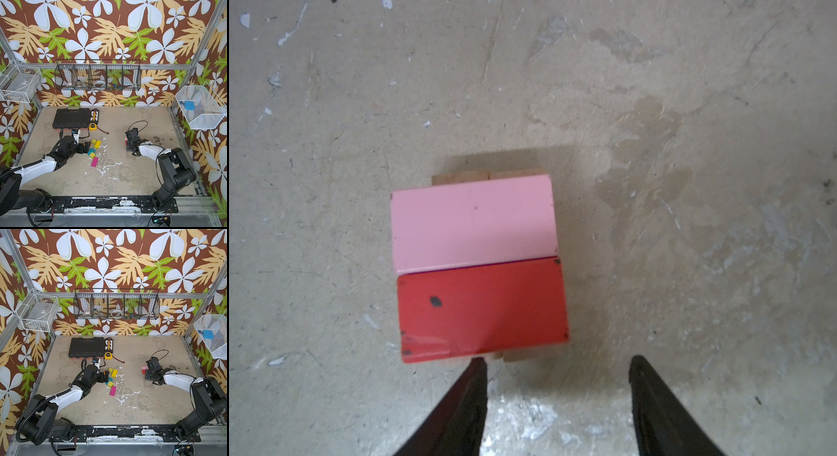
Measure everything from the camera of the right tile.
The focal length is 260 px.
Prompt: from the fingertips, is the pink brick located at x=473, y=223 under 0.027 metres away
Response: no

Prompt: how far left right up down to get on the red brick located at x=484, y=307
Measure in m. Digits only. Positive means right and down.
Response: (-0.025, -0.022)

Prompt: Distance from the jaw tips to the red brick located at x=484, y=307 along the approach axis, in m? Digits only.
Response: 0.008

